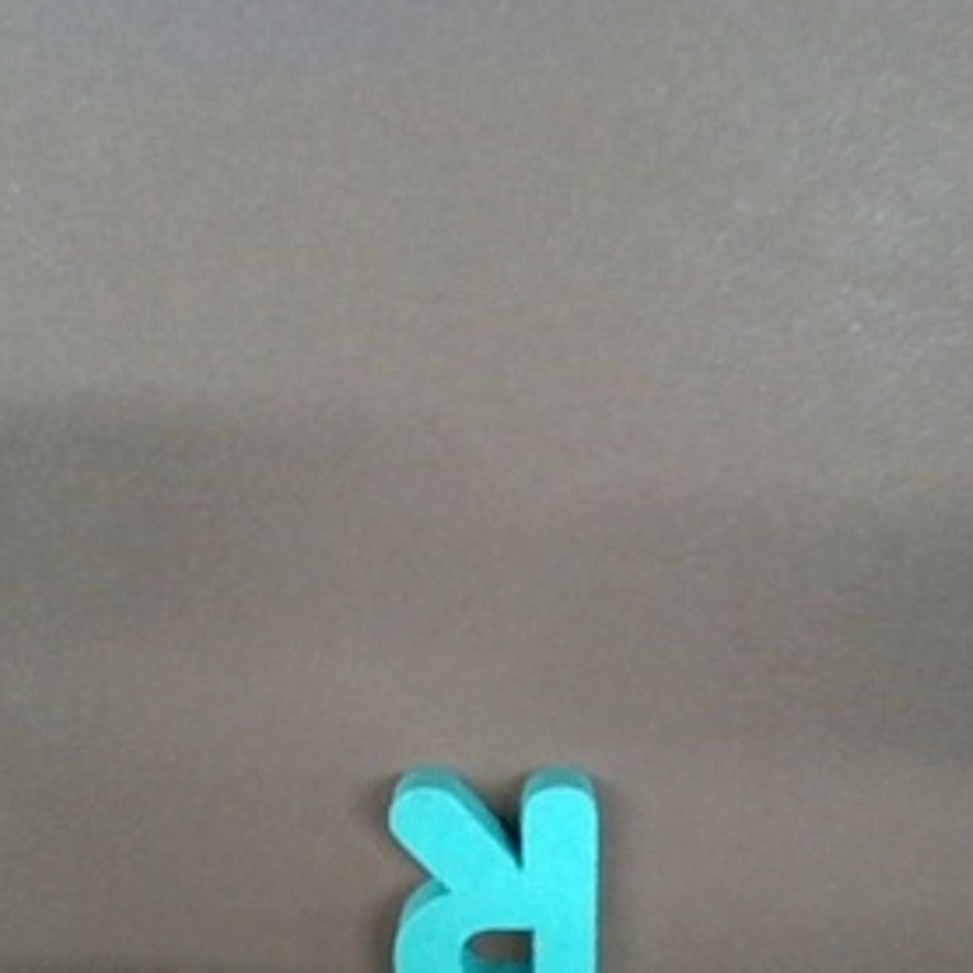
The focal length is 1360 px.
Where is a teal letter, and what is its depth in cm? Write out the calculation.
Location: (533, 887)
Edges: (407, 906), (596, 906)
Size in pixels = 596 − 407 = 189 px
Physical size ≈ 2.3 cm
Distance = focal length × physical size ÷ size in pixels = 1360 × 2.3 ÷ 189 = 16.6 cm
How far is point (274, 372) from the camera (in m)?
0.161
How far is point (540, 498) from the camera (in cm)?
16.4
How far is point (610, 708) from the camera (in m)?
0.169
